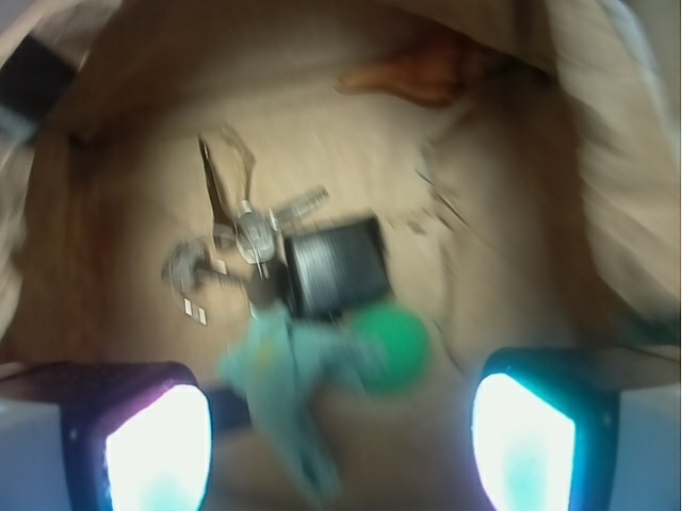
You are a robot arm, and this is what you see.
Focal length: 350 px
The z-distance from the camera to the spot at pixel (418,177) is 189 mm.
The 3D distance between the spot at pixel (568,91) and the spot at pixel (654,18) comes to 166 mm.
The spot at pixel (654,18) lies at roughly 162 mm from the camera.
The real-world distance between the spot at pixel (43,99) and the spot at pixel (364,71) is approximately 146 mm.
The spot at pixel (353,416) appears at a camera distance of 190 mm.
